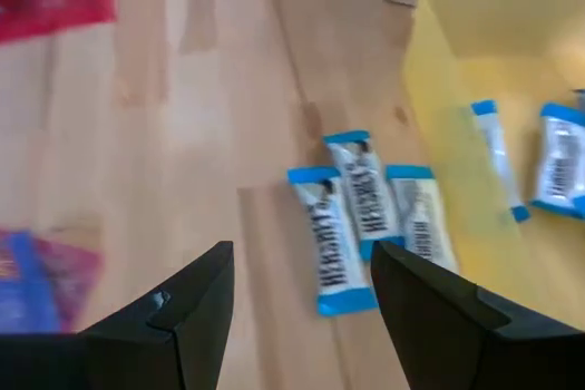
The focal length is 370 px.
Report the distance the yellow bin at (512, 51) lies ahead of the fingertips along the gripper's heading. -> 22.2 centimeters
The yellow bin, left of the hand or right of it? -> right
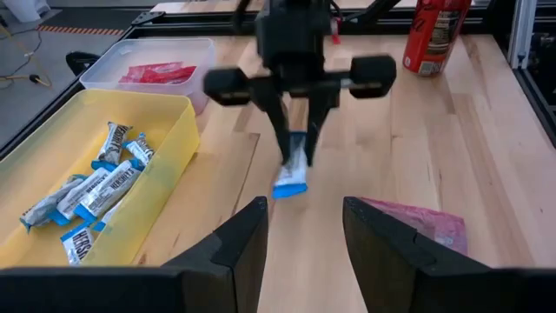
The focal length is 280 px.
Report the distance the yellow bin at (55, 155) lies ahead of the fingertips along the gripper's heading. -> 25.9 centimeters
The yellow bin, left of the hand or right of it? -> left
